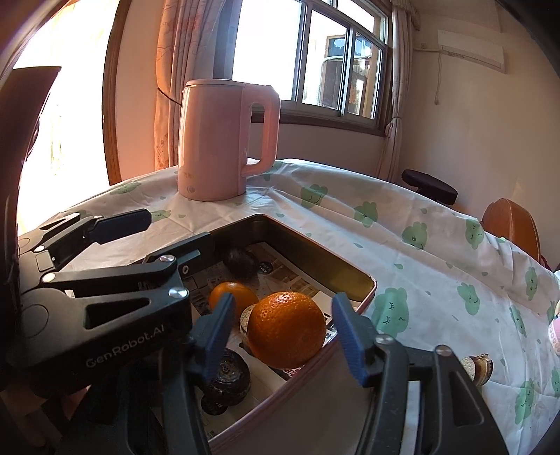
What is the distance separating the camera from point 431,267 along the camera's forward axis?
10.01 inches

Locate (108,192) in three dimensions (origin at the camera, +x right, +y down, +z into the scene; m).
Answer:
(-0.333, -0.094, 0.304)

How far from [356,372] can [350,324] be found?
0.074ft

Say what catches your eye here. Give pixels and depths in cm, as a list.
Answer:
- large orange (286, 331): 9.9 cm

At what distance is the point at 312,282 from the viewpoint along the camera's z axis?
0.218m

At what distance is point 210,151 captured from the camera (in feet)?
1.059

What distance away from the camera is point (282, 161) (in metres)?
0.422

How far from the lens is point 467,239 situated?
0.863ft

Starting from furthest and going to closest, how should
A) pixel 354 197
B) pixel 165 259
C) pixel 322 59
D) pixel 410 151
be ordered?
pixel 410 151, pixel 322 59, pixel 354 197, pixel 165 259

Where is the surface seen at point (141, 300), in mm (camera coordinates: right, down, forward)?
(-52, 22, 65)

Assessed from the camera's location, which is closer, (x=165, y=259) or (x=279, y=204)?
(x=165, y=259)

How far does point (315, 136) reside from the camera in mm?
1408

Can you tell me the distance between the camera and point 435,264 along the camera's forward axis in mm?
258

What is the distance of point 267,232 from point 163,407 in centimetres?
21.3

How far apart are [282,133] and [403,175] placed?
1.244 metres

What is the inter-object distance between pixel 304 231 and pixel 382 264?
11.6 cm

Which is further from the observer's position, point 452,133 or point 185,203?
point 452,133

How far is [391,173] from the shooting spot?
2.003m
